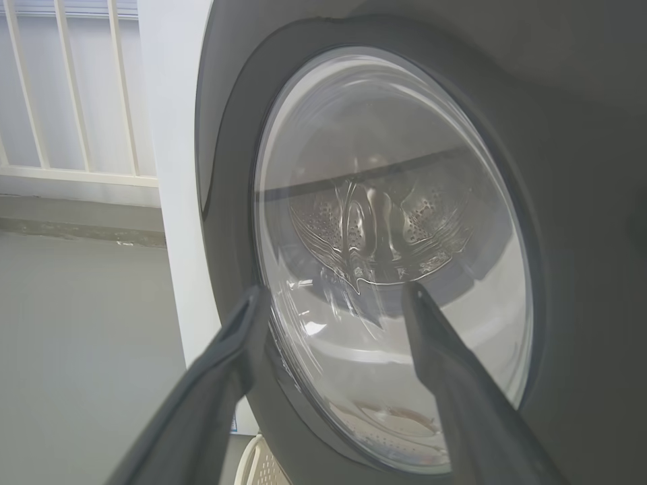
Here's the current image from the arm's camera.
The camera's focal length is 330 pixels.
Prompt: Can you tell how far the spot at (x=127, y=411) is from the camera in centimetres? Tell me briefly.
Response: The spot at (x=127, y=411) has a depth from the camera of 65.5 cm.

Prompt: Can you tell how far the spot at (x=172, y=184) is from the camera in centimetres? Tell me briefly.
Response: The spot at (x=172, y=184) has a depth from the camera of 41.6 cm.

Prompt: Can you tell how far the spot at (x=24, y=202) is from the camera in centimetres? Tell me briefly.
Response: The spot at (x=24, y=202) has a depth from the camera of 132.5 cm.

